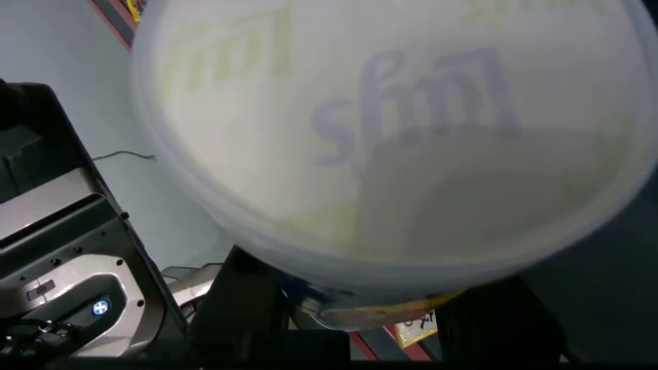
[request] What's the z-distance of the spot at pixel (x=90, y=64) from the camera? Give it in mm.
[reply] ~1487 millimeters
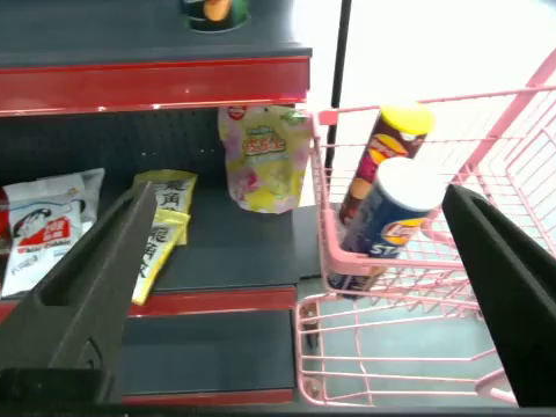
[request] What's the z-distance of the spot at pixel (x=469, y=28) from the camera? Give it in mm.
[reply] ~2631 millimeters
